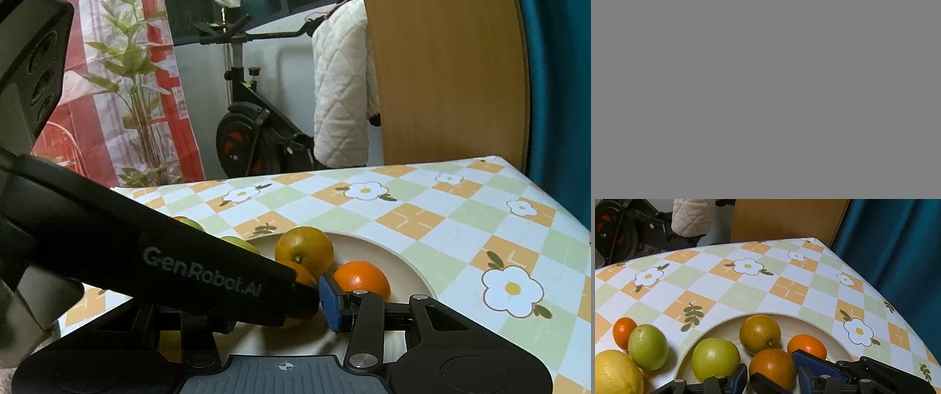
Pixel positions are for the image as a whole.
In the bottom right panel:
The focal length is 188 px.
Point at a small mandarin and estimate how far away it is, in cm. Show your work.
Location: (806, 345)
Opposite edges: (788, 342), (825, 348)
Size in the image = sqrt((825 - 788)^2 + (348 - 342)^2) = 37 px
Physical size ≈ 4.0 cm
Depth = focal length * physical size / size in the image = 188 * 4.0 / 37 = 20.3 cm
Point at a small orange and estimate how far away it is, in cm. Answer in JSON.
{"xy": [623, 331], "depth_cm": 15.5}
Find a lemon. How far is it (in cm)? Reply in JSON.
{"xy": [615, 379], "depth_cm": 10.7}
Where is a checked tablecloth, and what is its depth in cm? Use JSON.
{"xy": [736, 295], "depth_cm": 26.7}
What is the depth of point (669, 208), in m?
0.886
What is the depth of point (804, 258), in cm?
38.4
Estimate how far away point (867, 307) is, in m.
0.316
